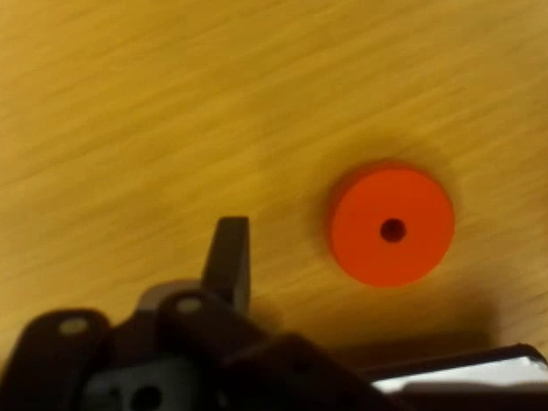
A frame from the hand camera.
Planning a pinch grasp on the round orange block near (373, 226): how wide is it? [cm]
3.6 centimetres
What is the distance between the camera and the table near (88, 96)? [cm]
17.3 centimetres
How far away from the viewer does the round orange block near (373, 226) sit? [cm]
17.9 centimetres
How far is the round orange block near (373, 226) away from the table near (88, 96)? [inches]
3.3 inches
